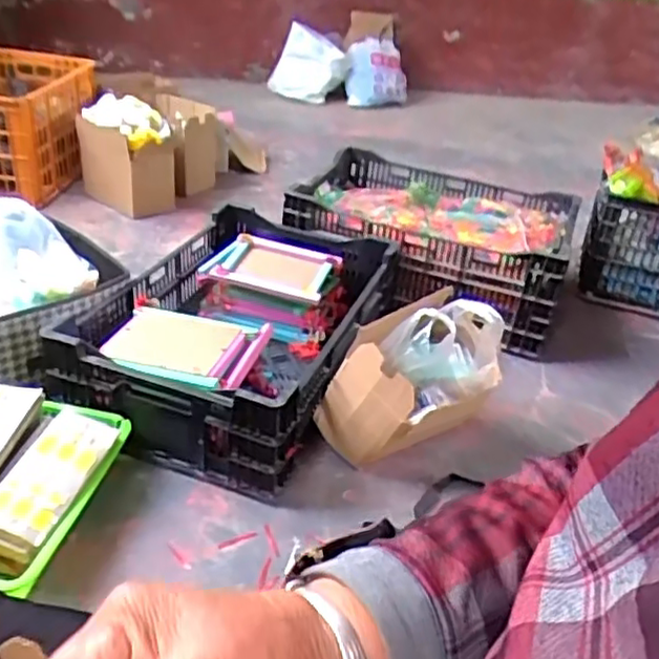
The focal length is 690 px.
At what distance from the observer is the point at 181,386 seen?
1.03 metres

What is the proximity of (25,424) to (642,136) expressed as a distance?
1.55 meters

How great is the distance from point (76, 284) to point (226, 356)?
1.203 feet

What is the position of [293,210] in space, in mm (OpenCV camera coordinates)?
(-78, -257, 1502)

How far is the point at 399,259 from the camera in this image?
4.663ft

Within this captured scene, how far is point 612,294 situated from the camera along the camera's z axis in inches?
65.50

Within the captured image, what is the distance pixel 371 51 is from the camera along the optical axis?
265.7 cm

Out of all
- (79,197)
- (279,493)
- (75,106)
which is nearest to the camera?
(279,493)

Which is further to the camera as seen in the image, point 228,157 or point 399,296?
point 228,157

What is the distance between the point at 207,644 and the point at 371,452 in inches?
34.27

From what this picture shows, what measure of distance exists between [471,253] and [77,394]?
0.80 meters

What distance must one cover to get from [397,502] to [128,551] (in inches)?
15.47

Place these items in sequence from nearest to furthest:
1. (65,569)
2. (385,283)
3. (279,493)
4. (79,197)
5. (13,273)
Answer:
(65,569) < (279,493) < (13,273) < (385,283) < (79,197)

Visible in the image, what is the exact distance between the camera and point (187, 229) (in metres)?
1.90

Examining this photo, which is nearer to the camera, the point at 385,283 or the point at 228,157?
the point at 385,283

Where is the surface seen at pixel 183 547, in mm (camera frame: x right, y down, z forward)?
(-203, 303, 966)

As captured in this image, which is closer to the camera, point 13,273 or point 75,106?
point 13,273

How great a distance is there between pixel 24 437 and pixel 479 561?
89.1 cm

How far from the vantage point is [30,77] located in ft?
8.57

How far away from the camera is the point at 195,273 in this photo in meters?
1.42

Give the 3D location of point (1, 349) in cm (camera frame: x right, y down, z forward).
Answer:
(-52.5, 3.3, 111.3)

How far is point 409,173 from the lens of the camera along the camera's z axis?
1.79 meters

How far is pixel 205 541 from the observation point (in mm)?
980
